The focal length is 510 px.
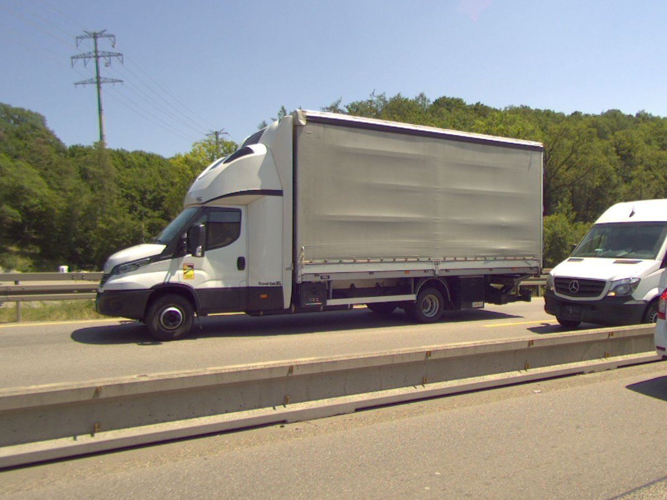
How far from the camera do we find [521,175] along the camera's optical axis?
1147 centimetres

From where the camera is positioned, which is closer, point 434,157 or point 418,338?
point 418,338

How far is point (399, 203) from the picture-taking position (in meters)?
9.92

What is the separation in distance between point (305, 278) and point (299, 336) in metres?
1.04

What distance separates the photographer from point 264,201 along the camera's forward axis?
9053mm

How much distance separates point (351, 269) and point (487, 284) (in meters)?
3.55

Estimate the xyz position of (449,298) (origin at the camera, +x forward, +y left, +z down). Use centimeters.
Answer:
(1084, -250, 99)

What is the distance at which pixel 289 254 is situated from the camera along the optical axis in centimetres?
928

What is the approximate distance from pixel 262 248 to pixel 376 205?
2.32 metres

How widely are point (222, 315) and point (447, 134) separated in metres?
5.60

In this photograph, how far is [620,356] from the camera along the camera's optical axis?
21.9 feet

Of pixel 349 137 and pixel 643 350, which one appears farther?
pixel 349 137

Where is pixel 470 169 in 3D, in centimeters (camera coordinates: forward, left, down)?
(1075, -292, -166)

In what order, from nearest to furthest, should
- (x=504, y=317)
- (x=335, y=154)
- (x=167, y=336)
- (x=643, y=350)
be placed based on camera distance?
(x=643, y=350) < (x=167, y=336) < (x=335, y=154) < (x=504, y=317)

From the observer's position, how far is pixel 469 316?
36.1ft

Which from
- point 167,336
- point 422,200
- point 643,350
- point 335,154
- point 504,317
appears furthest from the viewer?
point 504,317

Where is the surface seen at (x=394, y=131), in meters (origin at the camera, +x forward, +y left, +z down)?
(9.82, -1.19, -2.20)

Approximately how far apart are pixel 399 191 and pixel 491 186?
7.94ft

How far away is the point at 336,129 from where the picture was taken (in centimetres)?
928

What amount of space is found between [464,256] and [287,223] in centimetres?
387

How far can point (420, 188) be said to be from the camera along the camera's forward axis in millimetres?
10130

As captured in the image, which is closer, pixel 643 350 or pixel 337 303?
pixel 643 350

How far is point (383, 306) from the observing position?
12.4 metres
